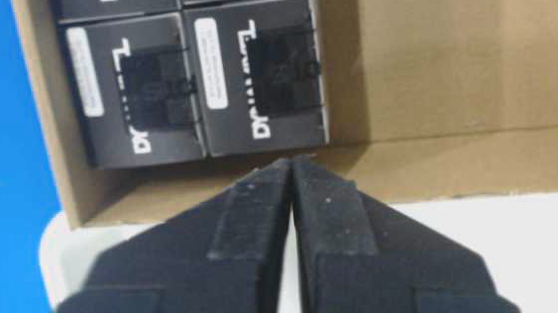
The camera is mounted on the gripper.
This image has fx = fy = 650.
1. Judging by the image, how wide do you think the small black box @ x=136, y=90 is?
Edge to edge, the small black box @ x=136, y=90 spans 4.8 cm.
